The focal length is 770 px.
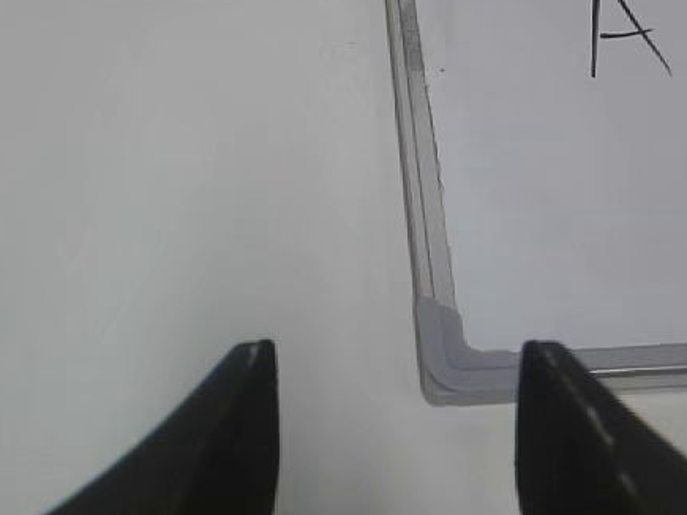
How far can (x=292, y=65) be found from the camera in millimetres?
483

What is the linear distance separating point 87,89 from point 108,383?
0.654 feet

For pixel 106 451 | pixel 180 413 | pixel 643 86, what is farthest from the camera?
pixel 643 86

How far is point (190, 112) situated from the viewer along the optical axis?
1.532 feet

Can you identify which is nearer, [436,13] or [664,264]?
[664,264]

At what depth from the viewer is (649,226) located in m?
0.402

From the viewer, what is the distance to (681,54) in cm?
46.6

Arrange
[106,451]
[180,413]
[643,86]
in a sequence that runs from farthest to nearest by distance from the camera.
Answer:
[643,86] > [106,451] > [180,413]

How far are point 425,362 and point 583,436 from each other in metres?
0.280

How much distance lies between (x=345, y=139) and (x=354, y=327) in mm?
121

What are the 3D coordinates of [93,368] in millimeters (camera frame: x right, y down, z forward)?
(-118, 52, 382)

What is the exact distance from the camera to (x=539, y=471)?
10.7cm

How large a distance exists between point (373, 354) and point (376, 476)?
2.22 inches

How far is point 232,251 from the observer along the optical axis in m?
0.413

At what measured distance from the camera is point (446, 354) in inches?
14.50

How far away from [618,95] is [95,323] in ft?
1.042

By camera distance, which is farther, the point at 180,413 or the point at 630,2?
the point at 630,2

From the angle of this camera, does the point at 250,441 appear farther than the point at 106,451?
No

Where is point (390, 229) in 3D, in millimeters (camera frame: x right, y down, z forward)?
(25, -15, 414)

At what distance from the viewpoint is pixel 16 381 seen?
0.381m

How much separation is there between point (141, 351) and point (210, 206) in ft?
0.292

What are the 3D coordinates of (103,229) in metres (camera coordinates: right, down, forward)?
(-0.129, -0.015, 0.424)

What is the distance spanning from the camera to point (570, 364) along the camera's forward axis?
0.108 m
